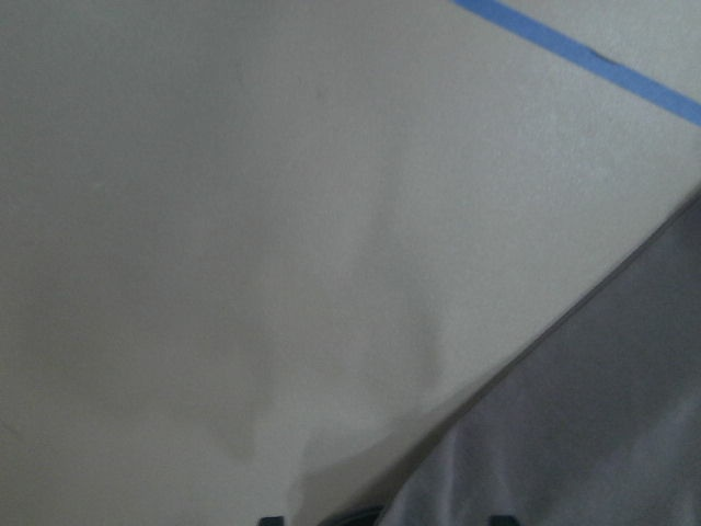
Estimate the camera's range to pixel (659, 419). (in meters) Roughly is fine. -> 0.20 meters, roughly.
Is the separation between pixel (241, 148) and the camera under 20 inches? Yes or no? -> yes
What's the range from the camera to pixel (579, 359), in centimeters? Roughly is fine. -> Roughly 20 centimeters from the viewpoint.
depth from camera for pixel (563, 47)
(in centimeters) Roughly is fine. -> Maybe 22 centimeters.
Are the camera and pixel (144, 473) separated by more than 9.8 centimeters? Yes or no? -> yes
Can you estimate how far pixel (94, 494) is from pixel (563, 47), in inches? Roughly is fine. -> Straight line: 10 inches.
